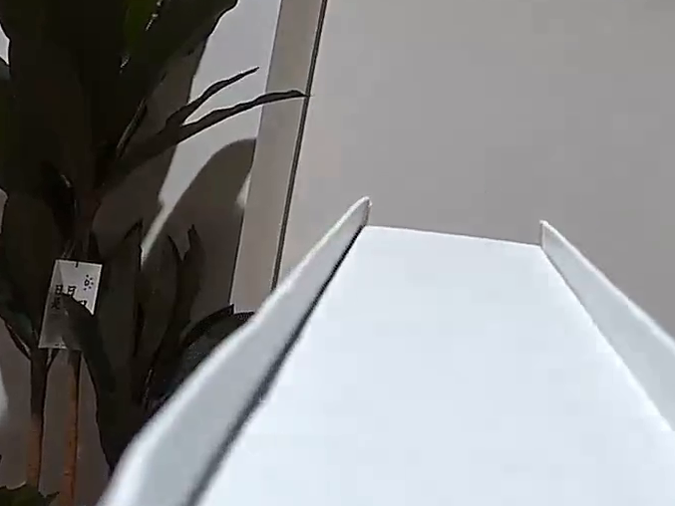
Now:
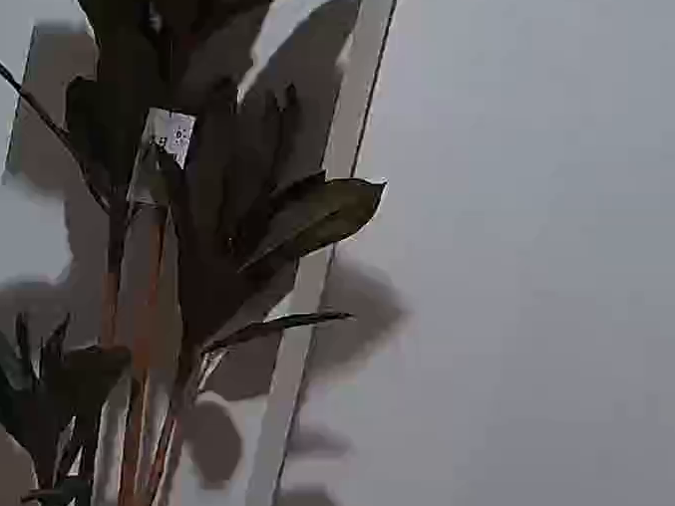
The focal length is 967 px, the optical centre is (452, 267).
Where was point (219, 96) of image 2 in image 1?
[126, 243]
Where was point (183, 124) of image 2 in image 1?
[91, 272]
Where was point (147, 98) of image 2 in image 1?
[51, 252]
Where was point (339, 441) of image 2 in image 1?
out of view
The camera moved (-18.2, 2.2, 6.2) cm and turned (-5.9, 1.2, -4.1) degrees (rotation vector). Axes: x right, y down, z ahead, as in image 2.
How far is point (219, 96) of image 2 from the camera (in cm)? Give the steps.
Same point in image 1: (126, 243)
Lens distortion: small
Corrected for the turn = (126, 243) rotated by (5.9, -1.2, 4.1) degrees = (106, 118)
Shift in x = 106 − 219 = -113 px
Pixels from centre = 106 − 452 = -346 px
Depth = (focal length × move right − pixels from centre × move ahead) / shift = (967 × (-18.2) − (-346) × 6.2) / (-113) = (-17599.4 − (-2145.2)) / (-113) = -15454.2 / (-113) = 136.8 cm
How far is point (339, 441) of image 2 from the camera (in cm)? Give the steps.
Same point in image 1: out of view, so can't triangulate
Estimated depth ≈ 165.6 cm
